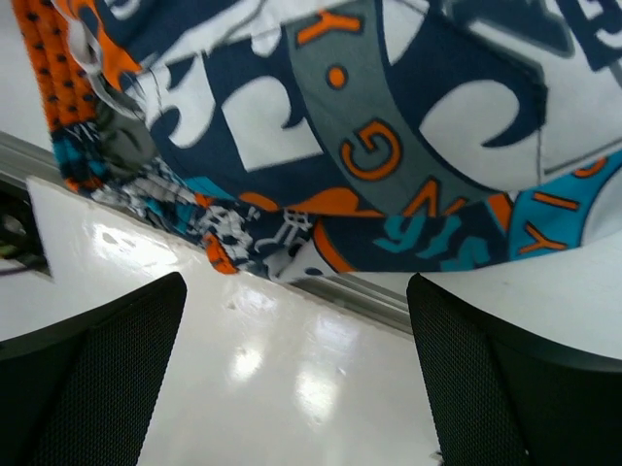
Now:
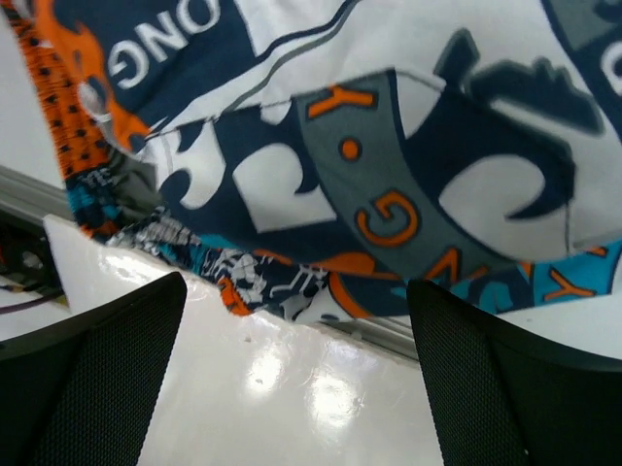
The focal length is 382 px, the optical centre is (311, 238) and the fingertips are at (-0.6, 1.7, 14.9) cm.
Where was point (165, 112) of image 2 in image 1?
[155, 45]
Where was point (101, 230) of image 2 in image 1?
[86, 184]
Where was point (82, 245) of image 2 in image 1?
[66, 209]
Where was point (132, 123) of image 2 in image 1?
[122, 59]
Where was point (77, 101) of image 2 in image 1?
[65, 50]
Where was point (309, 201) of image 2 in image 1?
[296, 135]
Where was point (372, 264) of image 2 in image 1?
[356, 201]
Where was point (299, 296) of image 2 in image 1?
[284, 253]
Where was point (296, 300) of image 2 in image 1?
[281, 257]
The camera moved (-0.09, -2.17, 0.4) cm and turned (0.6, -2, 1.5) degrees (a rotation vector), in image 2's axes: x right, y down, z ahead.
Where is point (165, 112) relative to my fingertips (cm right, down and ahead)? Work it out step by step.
Match in image 1: (155, 45)
Lens distortion: small
Corrected for the turn = (155, 45) rotated by (-0.6, 2, -1.5) degrees = (166, 56)
Disparity in y = 56 - 112 = -56 px
Pixels from centre = 56 - 238 = -182 px
Depth = (focal length · move down - pixels from centre · move ahead) / disparity = (382 · (-2.17) - (-182) · 0.4) / (-56) = (-828.94 - (-72.8)) / (-56) = -756.14 / (-56) = 13.5 cm
Right of the camera = (x - centre x) · depth / focal length = (165 - 311) · 13.5 / 382 = -5.2 cm
Down from the camera = (y - centre y) · depth / focal length = (112 - 238) · 13.5 / 382 = -4.5 cm
Offset = (right, down, depth) - fingertips = (-5.2, -4.5, 13.5) - (-0.6, 1.7, 14.9) = (-4.6, -6.2, -1.4) cm
Would closing now pinch that exact spot? no
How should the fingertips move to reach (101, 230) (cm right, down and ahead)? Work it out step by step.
Match in image 1: (86, 184)
Lens distortion: small
Corrected for the turn = (86, 184) rotated by (-0.6, 2, -1.5) degrees = (103, 195)
Disparity in y = 195 - 230 = -35 px
Pixels from centre = 195 - 238 = -43 px
Depth = (focal length · move down - pixels from centre · move ahead) / disparity = (382 · (-2.17) - (-43) · 0.4) / (-35) = (-828.94 - (-17.2)) / (-35) = -811.74 / (-35) = 23.2 cm
Right of the camera = (x - centre x) · depth / focal length = (101 - 311) · 23.2 / 382 = -12.8 cm
Down from the camera = (y - centre y) · depth / focal length = (230 - 238) · 23.2 / 382 = -0.5 cm
Offset = (right, down, depth) - fingertips = (-12.8, -0.5, 23.2) - (-0.6, 1.7, 14.9) = (-12.2, -2.2, 8.3) cm
Would closing now pinch that exact spot? no
